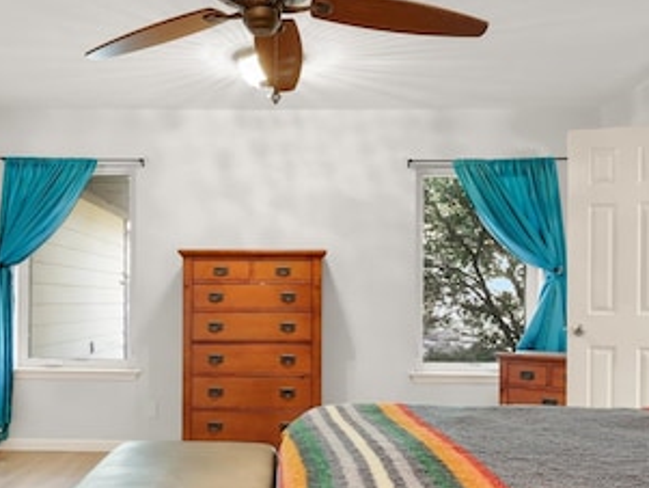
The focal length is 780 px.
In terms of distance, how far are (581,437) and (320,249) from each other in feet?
10.9

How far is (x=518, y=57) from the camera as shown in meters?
4.25

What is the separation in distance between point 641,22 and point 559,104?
1.49m

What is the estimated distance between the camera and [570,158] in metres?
4.38

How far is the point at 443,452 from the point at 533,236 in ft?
12.3

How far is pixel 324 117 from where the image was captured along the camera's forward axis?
17.3ft

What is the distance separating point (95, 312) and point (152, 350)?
701mm

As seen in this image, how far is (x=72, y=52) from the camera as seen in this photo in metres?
4.02

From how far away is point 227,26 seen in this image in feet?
11.9

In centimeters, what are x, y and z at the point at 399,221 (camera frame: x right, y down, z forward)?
(49, -14, 526)

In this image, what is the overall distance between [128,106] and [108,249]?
1.05 metres

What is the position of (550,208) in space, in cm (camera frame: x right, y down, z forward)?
(145, -22, 518)

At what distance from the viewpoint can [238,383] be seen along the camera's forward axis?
4611mm

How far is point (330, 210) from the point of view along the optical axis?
17.2 ft

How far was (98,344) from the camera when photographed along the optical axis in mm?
5596

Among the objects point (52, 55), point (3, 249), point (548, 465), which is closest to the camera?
point (548, 465)

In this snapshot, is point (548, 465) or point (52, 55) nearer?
point (548, 465)

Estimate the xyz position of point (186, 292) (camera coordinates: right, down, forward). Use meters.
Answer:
(-0.84, 0.30, 4.66)

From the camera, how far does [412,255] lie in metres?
5.26

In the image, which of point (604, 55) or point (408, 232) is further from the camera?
point (408, 232)

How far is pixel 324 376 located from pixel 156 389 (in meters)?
1.13

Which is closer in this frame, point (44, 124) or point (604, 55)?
point (604, 55)

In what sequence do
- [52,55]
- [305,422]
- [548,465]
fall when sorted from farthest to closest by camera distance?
1. [52,55]
2. [305,422]
3. [548,465]
